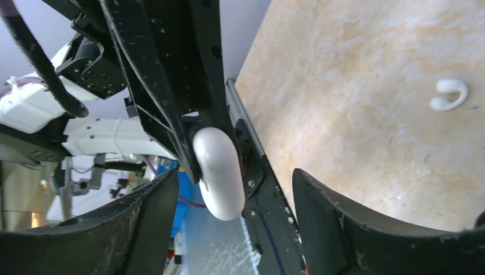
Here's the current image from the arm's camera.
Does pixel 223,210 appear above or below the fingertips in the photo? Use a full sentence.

In the photo, pixel 223,210 is below the fingertips.

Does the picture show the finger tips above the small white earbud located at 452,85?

No.

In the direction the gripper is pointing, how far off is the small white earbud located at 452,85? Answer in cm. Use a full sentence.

The forward offset of the small white earbud located at 452,85 from the gripper's fingertips along the gripper's axis is 8.5 centimetres.

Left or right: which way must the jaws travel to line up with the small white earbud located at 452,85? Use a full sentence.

Relative to the end effector, the small white earbud located at 452,85 falls on the right.

